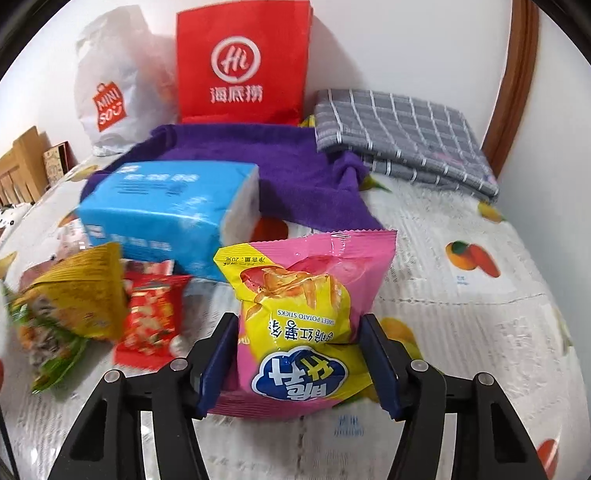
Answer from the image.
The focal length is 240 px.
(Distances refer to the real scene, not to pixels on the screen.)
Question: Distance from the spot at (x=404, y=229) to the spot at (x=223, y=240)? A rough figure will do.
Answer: 185 mm

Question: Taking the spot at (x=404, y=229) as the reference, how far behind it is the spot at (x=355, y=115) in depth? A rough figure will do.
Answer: 126 mm

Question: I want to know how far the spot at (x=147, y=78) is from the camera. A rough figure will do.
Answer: 301 mm

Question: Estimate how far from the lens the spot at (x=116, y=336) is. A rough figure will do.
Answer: 112 mm

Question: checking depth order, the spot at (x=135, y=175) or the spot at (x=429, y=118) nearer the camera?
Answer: The spot at (x=135, y=175)

